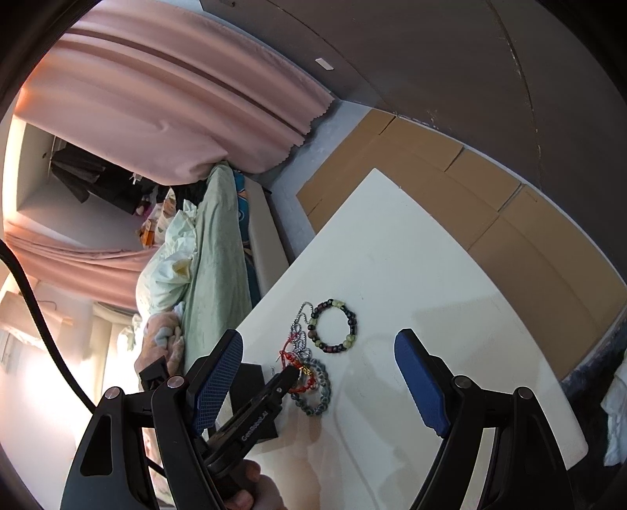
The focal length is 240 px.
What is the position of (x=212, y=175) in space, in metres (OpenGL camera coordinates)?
(-0.630, 0.564, -1.278)

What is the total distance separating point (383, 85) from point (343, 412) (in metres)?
1.027

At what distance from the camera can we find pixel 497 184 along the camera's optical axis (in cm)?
53.2

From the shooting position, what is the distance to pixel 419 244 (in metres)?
0.207

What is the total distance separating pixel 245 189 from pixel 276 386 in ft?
4.196

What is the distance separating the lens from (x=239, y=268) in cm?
74.5

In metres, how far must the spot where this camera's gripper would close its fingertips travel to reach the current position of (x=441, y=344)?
0.106

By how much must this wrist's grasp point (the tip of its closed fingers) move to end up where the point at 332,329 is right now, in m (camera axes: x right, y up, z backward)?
(0.016, -0.029, -0.131)

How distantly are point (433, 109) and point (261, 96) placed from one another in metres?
1.037

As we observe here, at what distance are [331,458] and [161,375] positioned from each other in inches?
7.35

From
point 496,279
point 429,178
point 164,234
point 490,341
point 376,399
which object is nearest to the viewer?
point 490,341

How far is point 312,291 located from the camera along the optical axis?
305 mm

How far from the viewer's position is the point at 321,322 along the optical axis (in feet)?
0.905

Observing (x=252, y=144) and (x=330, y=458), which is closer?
(x=330, y=458)

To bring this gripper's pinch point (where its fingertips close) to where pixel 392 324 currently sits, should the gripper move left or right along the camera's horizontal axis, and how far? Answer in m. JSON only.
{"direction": "right", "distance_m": 0.067}

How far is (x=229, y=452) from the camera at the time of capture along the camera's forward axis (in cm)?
13.1

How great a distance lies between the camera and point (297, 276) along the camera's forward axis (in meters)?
0.337

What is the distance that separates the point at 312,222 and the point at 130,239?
76.72 inches

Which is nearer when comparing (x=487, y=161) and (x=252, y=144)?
(x=487, y=161)

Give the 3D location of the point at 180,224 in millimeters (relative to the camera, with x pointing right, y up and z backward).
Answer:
(-703, 235, -1087)

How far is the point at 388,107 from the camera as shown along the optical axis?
2.986 ft

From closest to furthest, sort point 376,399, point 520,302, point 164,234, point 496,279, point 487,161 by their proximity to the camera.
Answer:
point 376,399
point 520,302
point 496,279
point 487,161
point 164,234

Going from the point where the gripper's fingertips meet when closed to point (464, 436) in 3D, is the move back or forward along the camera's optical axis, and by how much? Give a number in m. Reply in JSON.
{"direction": "back", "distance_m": 0.082}

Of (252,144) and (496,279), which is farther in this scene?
(252,144)

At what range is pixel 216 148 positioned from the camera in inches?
50.93

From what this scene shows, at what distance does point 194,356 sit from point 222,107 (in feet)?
4.490

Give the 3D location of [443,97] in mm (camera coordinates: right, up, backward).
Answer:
(363, 493, -490)
